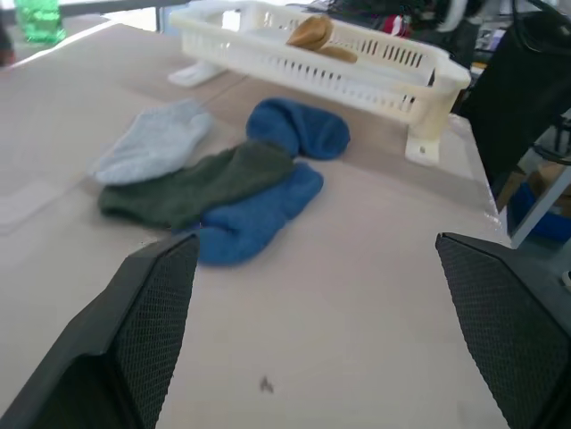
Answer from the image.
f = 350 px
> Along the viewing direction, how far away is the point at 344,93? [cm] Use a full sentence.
The point at 344,93 sits 39.2 cm from the camera.
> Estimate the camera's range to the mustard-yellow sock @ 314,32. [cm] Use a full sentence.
Looking through the camera, the mustard-yellow sock @ 314,32 is about 45.1 cm away.
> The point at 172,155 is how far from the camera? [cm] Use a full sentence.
From where the picture was taken, the point at 172,155 is about 32.2 cm away.
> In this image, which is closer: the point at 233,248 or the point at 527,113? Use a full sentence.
Of the point at 233,248 and the point at 527,113, the camera is closer to the point at 233,248.
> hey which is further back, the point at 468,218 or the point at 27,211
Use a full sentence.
Between the point at 27,211 and the point at 468,218, the one that lies farther from the camera is the point at 468,218.
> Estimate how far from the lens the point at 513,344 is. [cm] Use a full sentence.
The camera is separated from the point at 513,344 by 6.9 cm.
